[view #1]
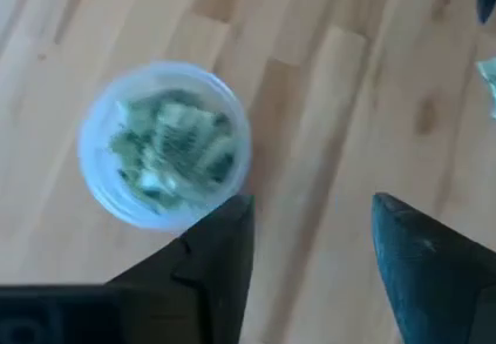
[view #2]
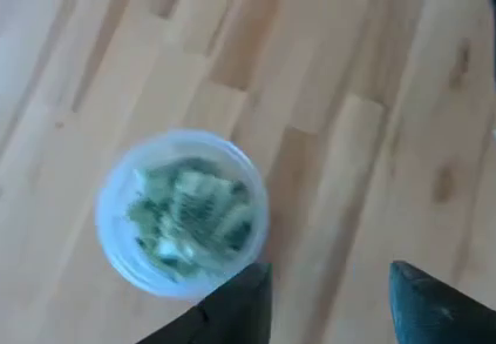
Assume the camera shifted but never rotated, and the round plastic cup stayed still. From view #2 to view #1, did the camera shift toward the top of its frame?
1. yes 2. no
2.
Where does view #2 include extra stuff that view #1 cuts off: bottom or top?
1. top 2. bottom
1.
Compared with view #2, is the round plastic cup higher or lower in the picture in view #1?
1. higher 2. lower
1.
